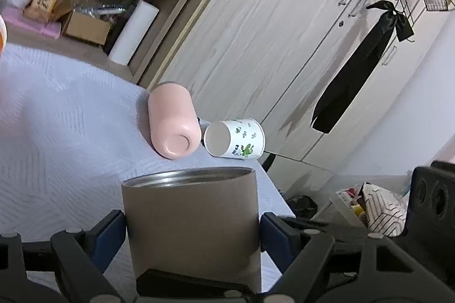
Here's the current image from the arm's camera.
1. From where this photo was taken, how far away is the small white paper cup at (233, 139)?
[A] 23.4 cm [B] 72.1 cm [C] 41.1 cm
C
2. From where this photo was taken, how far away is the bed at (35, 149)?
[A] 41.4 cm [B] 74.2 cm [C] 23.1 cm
C
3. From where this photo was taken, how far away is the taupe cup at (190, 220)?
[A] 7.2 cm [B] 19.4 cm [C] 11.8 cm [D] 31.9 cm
C
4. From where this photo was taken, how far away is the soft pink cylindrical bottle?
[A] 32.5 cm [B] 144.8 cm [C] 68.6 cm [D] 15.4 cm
A
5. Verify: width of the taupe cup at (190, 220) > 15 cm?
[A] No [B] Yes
A
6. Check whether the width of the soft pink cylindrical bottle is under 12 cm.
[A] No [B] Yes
B
